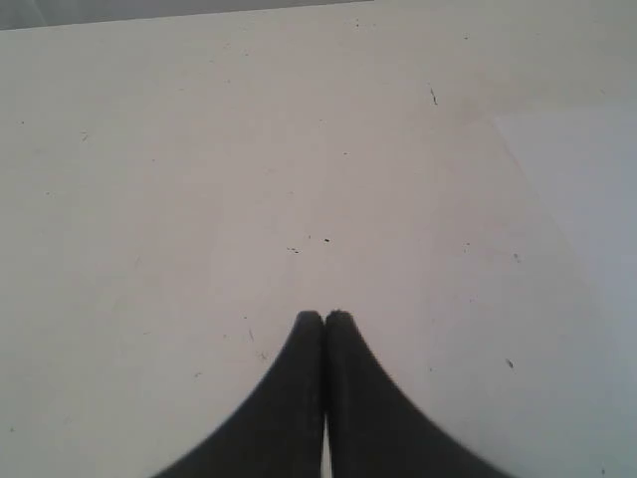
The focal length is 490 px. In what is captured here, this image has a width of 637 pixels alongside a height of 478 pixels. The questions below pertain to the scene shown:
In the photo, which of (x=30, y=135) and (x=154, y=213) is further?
(x=30, y=135)

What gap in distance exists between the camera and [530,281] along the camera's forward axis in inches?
11.28

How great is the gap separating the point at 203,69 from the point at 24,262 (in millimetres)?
280

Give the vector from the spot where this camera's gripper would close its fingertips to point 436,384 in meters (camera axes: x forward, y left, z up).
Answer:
(0.123, -0.057, -0.051)

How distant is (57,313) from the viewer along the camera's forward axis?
0.959ft

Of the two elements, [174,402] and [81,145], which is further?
[81,145]

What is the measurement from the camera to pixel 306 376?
85mm

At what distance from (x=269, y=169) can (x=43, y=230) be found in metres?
0.166

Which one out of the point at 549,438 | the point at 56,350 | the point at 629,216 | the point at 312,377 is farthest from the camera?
the point at 629,216

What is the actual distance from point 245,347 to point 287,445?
207 millimetres

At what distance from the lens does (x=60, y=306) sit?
0.296 m

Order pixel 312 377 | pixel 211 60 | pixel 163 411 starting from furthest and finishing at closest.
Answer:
pixel 211 60
pixel 163 411
pixel 312 377

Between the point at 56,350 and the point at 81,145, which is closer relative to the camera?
the point at 56,350

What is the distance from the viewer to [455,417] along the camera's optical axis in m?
0.230

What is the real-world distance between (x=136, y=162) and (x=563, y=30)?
0.471 metres

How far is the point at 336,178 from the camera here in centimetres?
36.8

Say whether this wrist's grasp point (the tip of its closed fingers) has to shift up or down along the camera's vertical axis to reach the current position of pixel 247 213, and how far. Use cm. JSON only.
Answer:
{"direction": "up", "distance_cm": 3.4}

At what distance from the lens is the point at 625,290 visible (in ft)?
0.905

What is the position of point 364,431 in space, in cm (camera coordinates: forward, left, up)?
(6.9, -0.7, -3.0)

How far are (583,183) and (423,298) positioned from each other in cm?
15.5

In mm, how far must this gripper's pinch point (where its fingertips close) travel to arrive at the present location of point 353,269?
183

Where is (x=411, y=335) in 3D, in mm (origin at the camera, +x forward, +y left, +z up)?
(264, -51, -64)

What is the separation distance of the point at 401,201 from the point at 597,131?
0.571 ft

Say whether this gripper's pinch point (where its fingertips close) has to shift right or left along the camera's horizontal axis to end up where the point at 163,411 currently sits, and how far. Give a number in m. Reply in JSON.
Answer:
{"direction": "left", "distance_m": 0.077}

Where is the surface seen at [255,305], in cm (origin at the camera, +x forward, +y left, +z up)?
(28.6, 3.6, -5.2)

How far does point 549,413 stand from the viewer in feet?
0.748

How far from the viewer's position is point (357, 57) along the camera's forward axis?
1.735 ft
